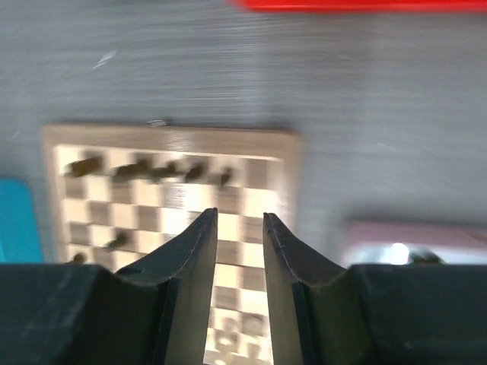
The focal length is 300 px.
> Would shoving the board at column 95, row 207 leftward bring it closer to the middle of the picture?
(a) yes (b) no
(b) no
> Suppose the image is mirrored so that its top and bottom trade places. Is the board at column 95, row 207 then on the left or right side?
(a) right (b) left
(b) left
